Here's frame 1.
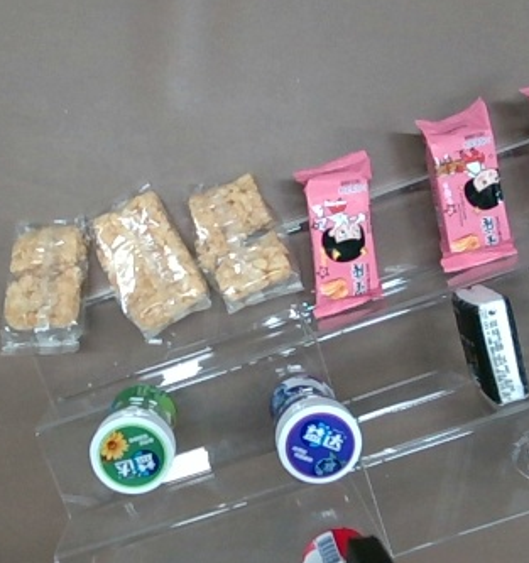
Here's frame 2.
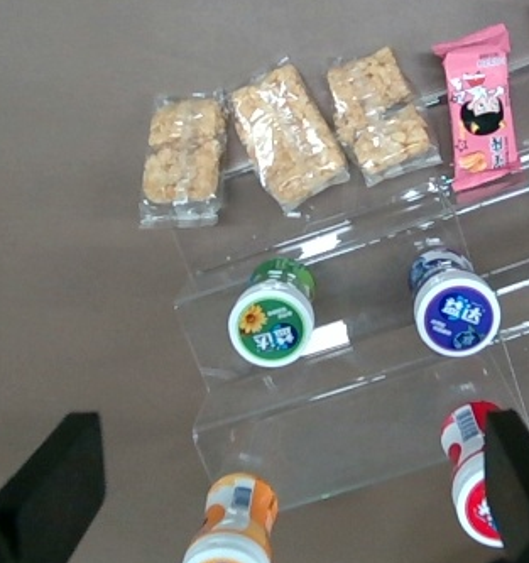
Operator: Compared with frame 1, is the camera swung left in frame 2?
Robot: yes
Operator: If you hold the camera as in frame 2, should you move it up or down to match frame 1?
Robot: up
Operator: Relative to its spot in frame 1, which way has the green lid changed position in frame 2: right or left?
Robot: right
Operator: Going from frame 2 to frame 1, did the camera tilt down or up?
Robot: up
